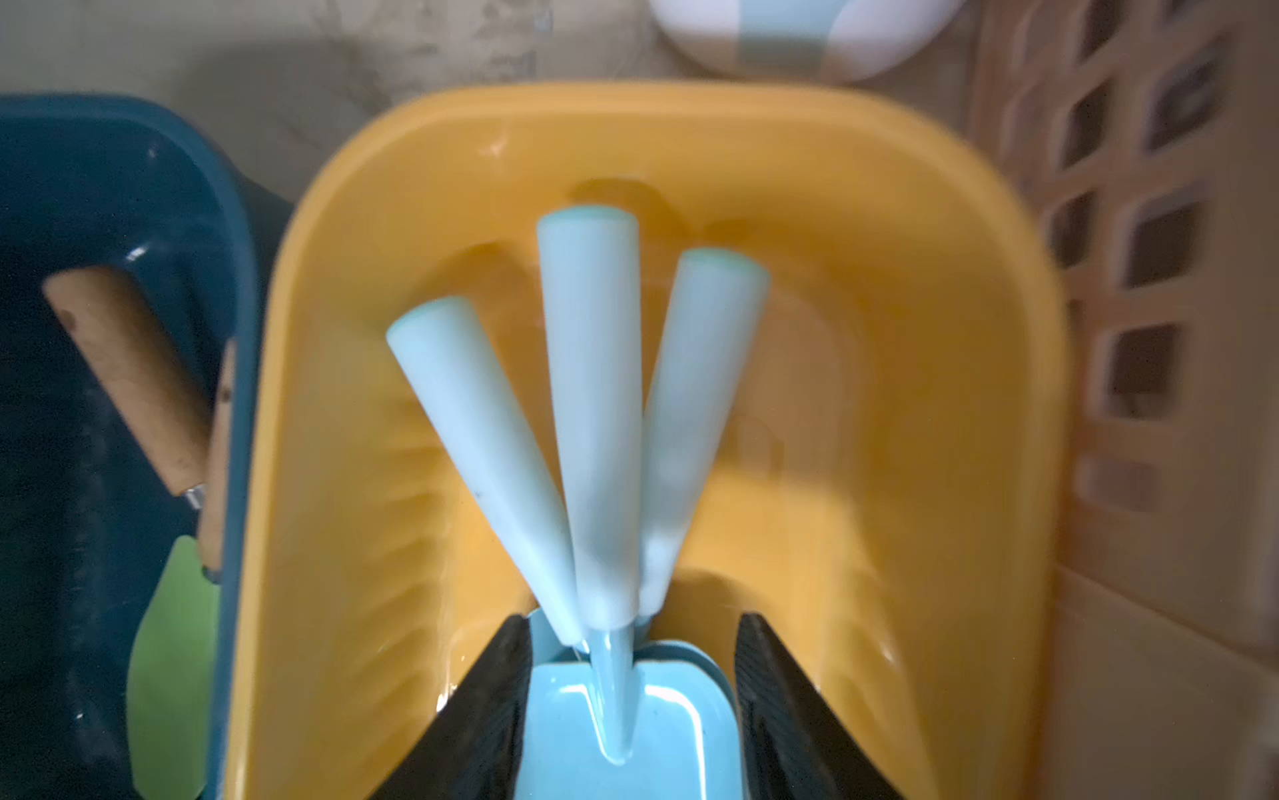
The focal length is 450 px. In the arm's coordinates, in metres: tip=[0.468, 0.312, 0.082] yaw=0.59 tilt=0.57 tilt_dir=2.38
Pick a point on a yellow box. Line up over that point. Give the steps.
Yellow box: at (872, 526)
Going straight down, the gripper lands at: (651, 595)
Error right in the image ≈ 0.064 m
Error up in the image ≈ 0.020 m
Image right, in the arm's axes = (cos(yaw), sin(yaw)) = (cos(0.59), sin(0.59)) = (0.831, 0.556)
Image up, in the arm's axes = (-sin(yaw), cos(yaw)) = (-0.556, 0.831)
Move = error right × image right + error up × image up = 0.064 × (0.831, 0.556) + 0.020 × (-0.556, 0.831) = (0.042, 0.052) m
Goal = tip + move = (0.468, 0.312) + (0.042, 0.052) = (0.510, 0.364) m
Length of the move = √(0.042² + 0.052²) = 0.067 m
Lined up before the move (within 0.02 m)? 0.067 ≥ 0.02, so no
